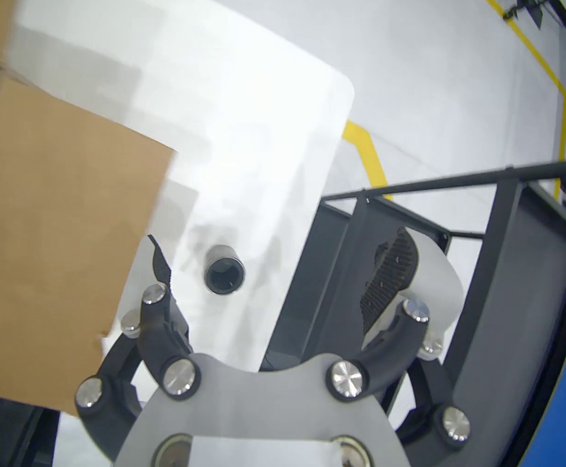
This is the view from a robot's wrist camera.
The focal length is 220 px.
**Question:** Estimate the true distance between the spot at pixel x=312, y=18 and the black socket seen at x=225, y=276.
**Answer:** 1.294 m

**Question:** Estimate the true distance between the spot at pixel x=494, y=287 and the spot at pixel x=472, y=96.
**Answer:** 1.654 m

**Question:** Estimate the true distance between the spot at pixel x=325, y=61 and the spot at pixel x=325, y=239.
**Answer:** 0.847 m

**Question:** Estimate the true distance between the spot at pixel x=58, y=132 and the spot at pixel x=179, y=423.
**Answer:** 0.179 m

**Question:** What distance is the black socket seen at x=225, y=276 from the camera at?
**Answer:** 0.272 m

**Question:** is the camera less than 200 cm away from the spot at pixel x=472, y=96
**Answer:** yes

